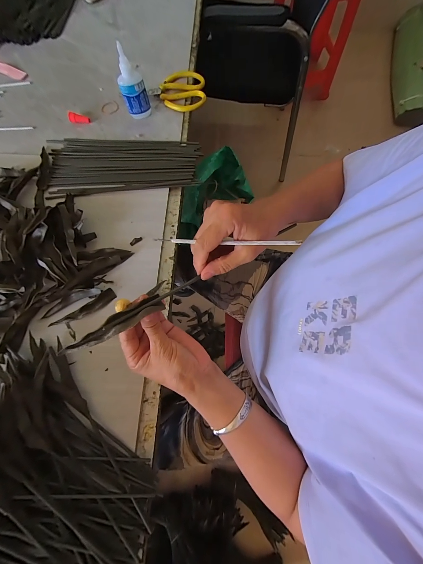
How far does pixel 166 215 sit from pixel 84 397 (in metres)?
0.33

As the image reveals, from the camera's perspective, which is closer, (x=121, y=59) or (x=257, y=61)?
(x=121, y=59)

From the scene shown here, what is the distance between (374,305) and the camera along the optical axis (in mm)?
184

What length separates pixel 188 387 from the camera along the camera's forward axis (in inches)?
10.17

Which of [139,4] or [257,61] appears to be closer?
[139,4]

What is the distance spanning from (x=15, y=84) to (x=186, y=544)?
141.2cm

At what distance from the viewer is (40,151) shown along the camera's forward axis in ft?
1.57

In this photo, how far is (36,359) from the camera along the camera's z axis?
33.4cm

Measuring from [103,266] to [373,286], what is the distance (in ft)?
1.23

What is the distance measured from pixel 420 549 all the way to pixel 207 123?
1616 millimetres

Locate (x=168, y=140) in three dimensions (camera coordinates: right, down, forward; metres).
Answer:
(-0.090, -0.300, 0.475)

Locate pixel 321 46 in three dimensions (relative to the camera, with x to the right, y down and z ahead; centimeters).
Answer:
(67.6, -144.6, 138.2)

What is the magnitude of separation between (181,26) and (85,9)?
260 millimetres

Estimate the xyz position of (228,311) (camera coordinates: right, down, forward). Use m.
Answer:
(0.045, 0.076, 0.582)

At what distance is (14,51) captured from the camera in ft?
1.84

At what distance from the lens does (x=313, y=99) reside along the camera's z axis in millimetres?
1431

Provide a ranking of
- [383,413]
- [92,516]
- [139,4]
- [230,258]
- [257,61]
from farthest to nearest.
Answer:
[257,61], [139,4], [92,516], [230,258], [383,413]

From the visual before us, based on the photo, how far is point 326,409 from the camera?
20.4cm

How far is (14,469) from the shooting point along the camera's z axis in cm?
26.6

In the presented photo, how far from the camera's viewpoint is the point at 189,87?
501 millimetres

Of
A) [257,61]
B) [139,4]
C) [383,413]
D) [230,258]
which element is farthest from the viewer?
[257,61]

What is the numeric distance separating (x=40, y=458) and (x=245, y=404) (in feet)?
0.90

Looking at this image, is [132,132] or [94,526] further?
[132,132]
